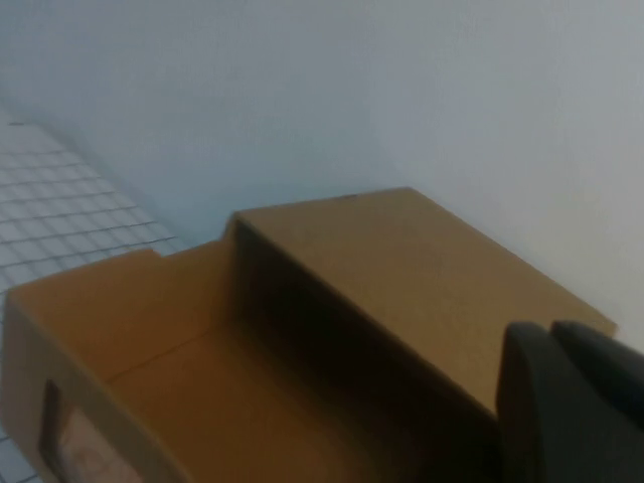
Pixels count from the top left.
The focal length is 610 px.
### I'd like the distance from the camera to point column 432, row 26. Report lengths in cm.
58.9 cm.

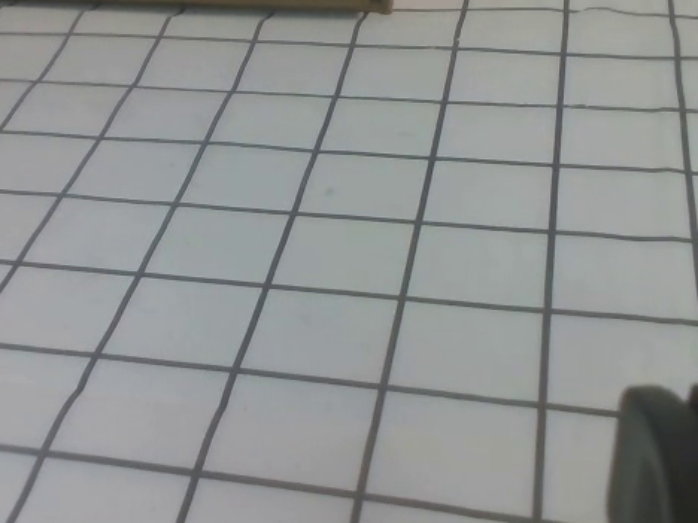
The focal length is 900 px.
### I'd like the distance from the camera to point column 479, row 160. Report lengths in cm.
35.0 cm.

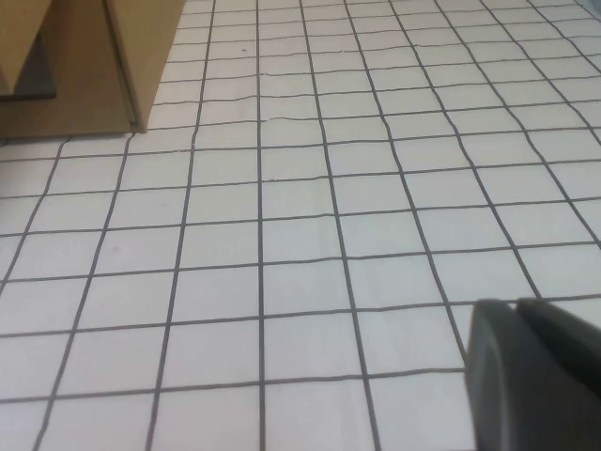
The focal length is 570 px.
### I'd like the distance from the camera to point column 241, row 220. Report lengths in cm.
34.5 cm.

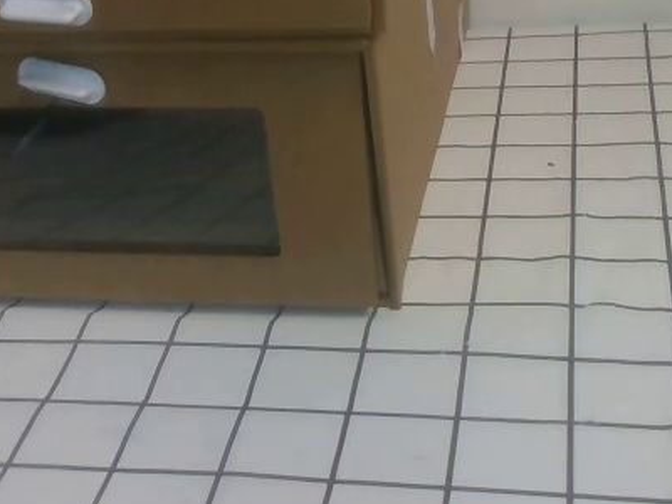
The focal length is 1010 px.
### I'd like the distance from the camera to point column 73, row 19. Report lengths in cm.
40.8 cm.

